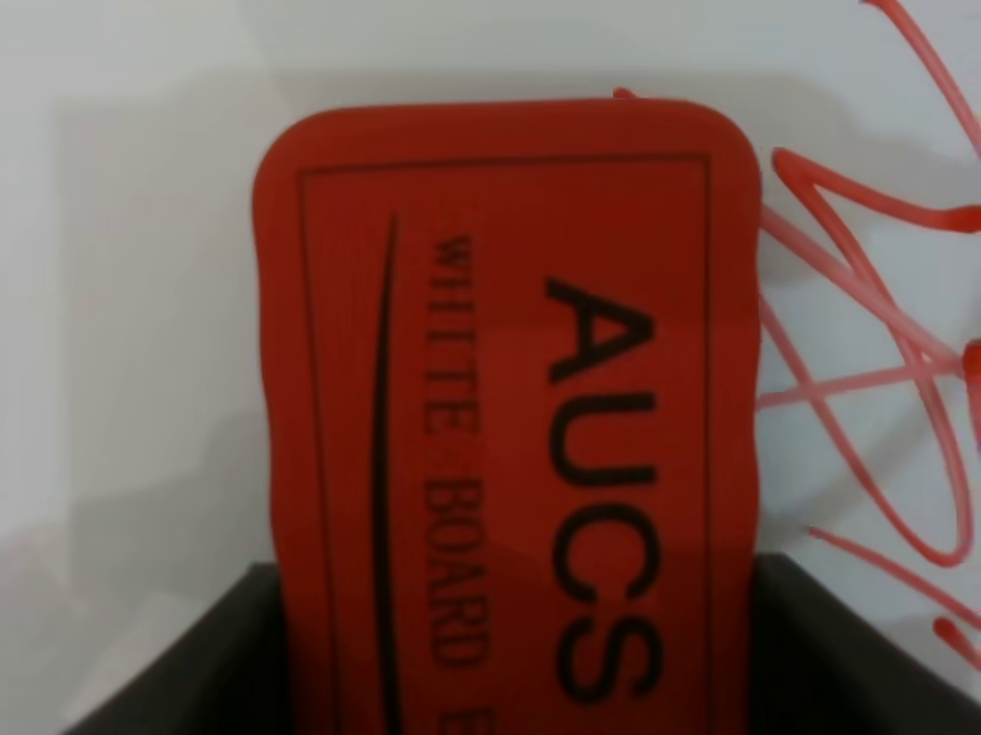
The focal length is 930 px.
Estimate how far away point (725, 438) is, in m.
0.10
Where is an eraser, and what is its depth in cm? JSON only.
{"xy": [506, 398], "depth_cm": 9.5}
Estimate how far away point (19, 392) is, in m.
0.12
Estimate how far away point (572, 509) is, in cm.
9.8
